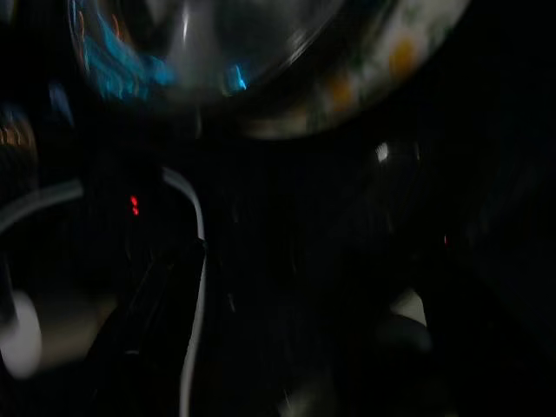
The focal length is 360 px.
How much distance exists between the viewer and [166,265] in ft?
0.279

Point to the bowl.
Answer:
[201, 44]
